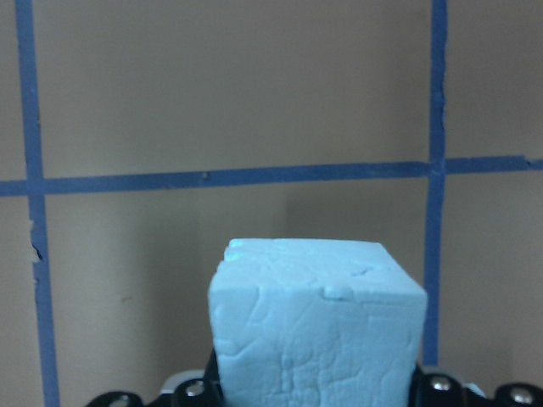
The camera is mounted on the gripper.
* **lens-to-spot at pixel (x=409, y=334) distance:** 12 centimeters
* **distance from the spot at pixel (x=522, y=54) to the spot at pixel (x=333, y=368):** 23 centimeters
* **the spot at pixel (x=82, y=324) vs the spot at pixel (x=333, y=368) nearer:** the spot at pixel (x=333, y=368)
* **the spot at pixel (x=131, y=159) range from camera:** 23 centimeters
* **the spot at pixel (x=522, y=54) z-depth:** 24 centimeters
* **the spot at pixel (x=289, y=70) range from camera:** 23 centimeters
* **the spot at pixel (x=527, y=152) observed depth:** 24 centimeters
